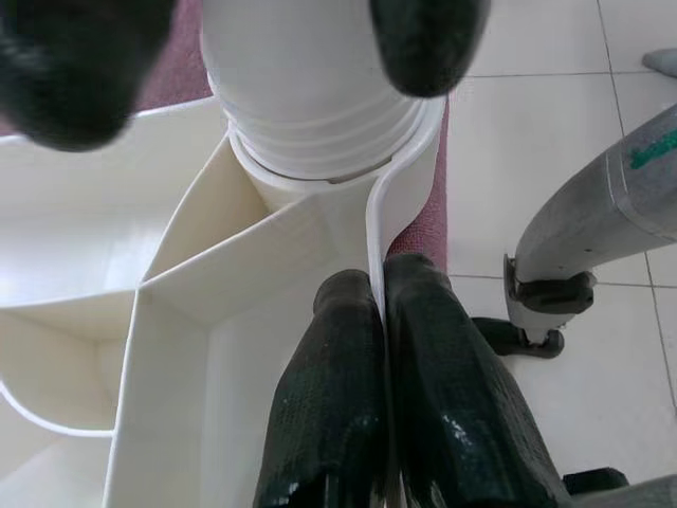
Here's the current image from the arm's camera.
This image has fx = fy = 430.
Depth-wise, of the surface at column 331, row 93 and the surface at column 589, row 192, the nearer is the surface at column 331, row 93.
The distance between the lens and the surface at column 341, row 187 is 12 centimetres.
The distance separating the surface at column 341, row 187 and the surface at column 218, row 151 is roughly 5 centimetres.
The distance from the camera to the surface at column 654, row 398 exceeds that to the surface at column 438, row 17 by 66 centimetres.
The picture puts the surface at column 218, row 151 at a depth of 14 centimetres.
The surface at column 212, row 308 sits 15 centimetres from the camera.
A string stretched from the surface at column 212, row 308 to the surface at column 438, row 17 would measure 11 centimetres.
